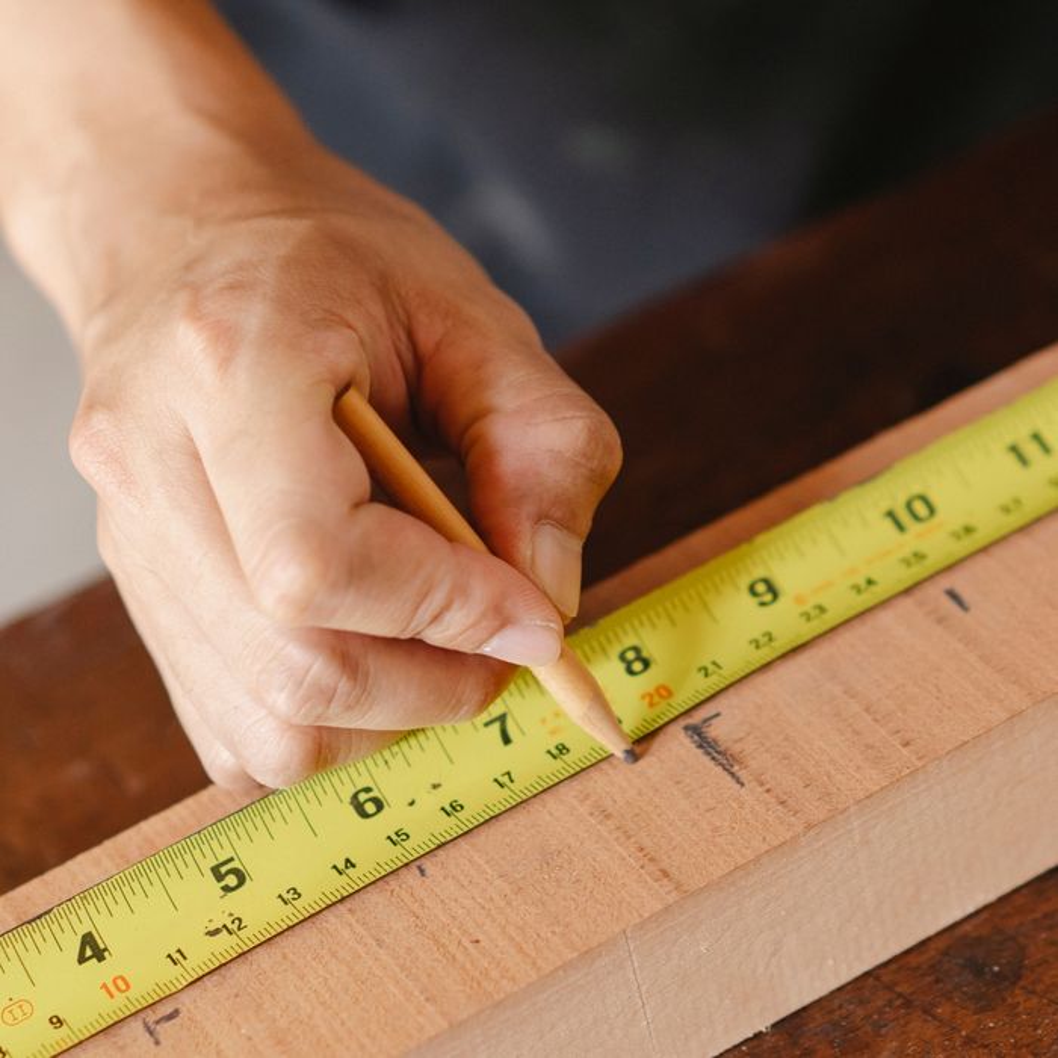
Guess how far the pencil near <461, 532> is from the lens. In cm, please. Digits only.
30.5
If I'm looking through this camera, how far away is the point at <742, 685>? In cm, please. Digits only.
32.7
Where along the depth axis is the point at <82, 177>, counting from the camera? In cm, please. Digits only.
39.2
distance from camera to the point at <534, 433>? In cm, please. Digits only.
31.4
distance camera the point at <653, 767>
In cm, please. Digits only.
31.8
Taking depth into account, what's the distance between the point at <82, 177> and the pencil near <461, 532>? In cm, please. Digits only.
14.0
